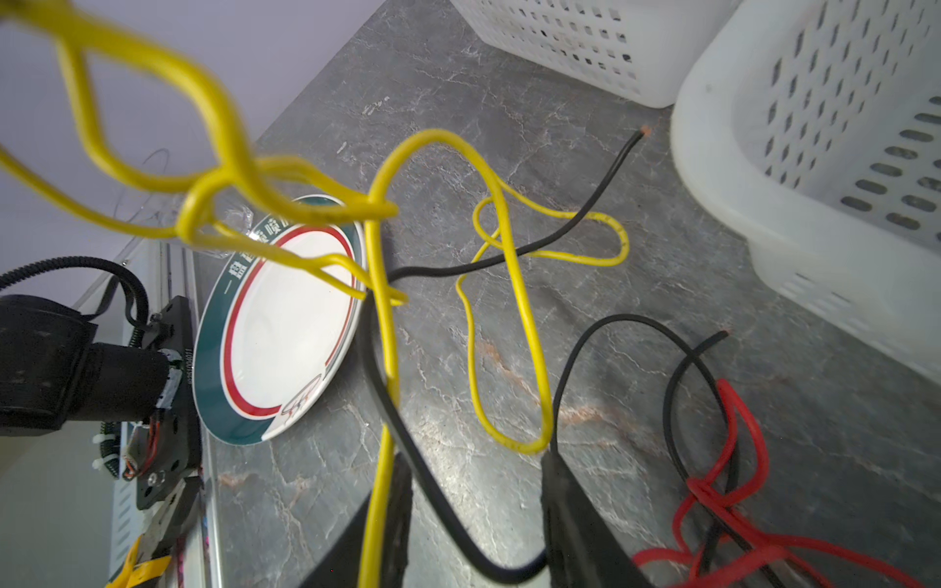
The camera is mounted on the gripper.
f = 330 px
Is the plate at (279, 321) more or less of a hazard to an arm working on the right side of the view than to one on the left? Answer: less
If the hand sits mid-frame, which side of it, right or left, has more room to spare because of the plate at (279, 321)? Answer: right
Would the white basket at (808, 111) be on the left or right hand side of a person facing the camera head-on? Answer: left
